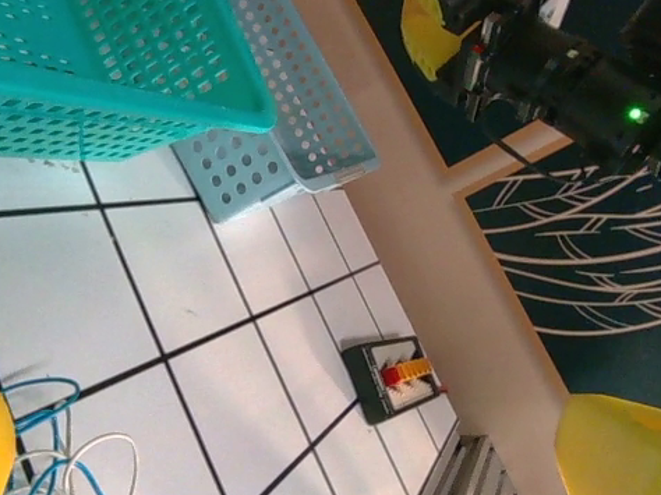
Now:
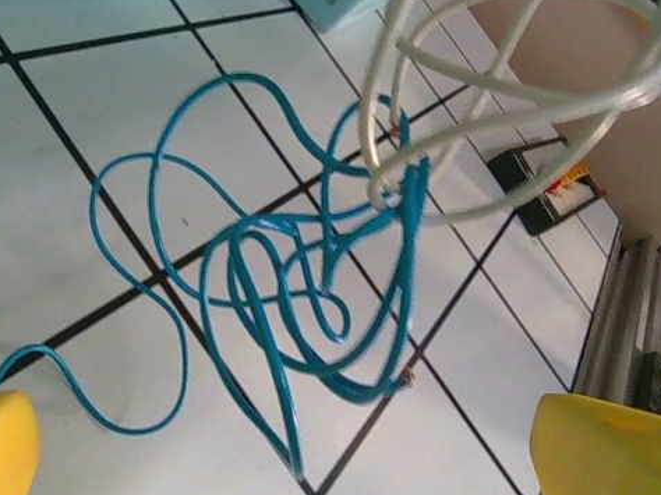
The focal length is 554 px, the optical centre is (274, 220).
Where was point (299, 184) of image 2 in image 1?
[160, 355]
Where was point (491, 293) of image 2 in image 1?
[318, 475]
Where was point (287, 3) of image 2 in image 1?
[192, 194]
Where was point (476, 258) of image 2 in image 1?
[310, 440]
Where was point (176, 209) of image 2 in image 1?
[43, 366]
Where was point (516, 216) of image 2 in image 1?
[358, 404]
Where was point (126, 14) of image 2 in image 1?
[46, 191]
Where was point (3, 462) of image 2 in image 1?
on the gripper
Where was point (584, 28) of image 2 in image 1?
[447, 247]
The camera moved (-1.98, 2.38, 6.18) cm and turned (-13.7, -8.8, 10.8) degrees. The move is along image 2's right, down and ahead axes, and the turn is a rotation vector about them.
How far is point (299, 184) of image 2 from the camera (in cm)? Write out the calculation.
Match in image 1: (160, 355)
Lens distortion: small
Corrected for the turn = (160, 355) rotated by (13.7, 8.8, -10.8) degrees = (262, 229)
Shift in y = 229 - 184 = 45 px
Pixels from centre = 229 - 220 = 9 px
Depth = (focal length * move down - pixels from centre * move ahead) / shift = (554 * 2.38 - 9 * 6.18) / 45 = (1318.52 - 55.62) / 45 = 1262.9 / 45 = 28.1 cm
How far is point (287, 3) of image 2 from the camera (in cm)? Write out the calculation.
Match in image 1: (192, 194)
Lens distortion: small
Corrected for the turn = (192, 194) rotated by (13.7, 8.8, -10.8) degrees = (260, 67)
Shift in y = 67 - 3 = 64 px
Pixels from centre = 67 - 220 = -153 px
Depth = (focal length * move down - pixels from centre * move ahead) / shift = (554 * 2.38 - (-153) * 6.18) / 64 = (1318.52 - (-945.54)) / 64 = 2264.06 / 64 = 35.4 cm
